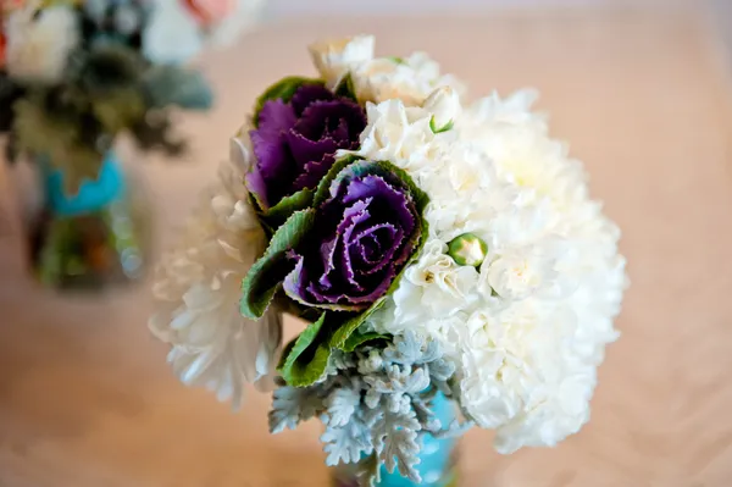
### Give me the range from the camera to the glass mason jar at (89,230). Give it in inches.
Close to 35.3in.

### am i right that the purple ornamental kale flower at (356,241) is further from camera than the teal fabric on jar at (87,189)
no

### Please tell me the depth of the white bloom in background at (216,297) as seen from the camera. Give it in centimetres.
Roughly 62.1cm.

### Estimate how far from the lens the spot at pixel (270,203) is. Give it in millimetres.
It's roughly 602mm from the lens.

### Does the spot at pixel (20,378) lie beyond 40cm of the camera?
yes

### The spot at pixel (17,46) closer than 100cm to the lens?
yes

